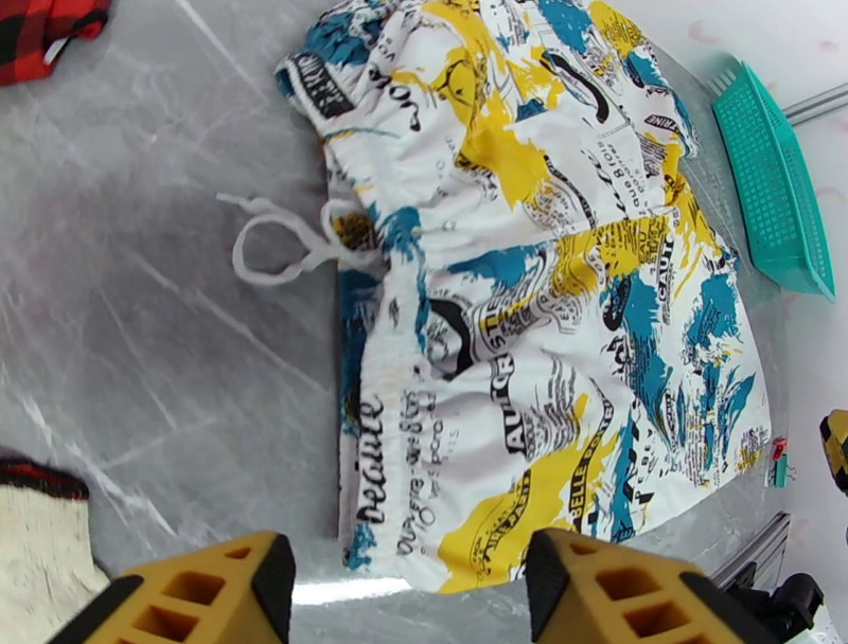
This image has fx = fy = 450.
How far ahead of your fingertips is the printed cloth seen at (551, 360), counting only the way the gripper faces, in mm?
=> Around 144 millimeters forward.
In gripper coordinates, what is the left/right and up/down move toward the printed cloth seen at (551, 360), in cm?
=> Shift 7.4 centimeters to the right and 3.8 centimeters down.
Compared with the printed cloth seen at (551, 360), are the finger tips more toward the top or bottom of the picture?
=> The finger tips are closer to the bottom edge than the printed cloth seen at (551, 360).
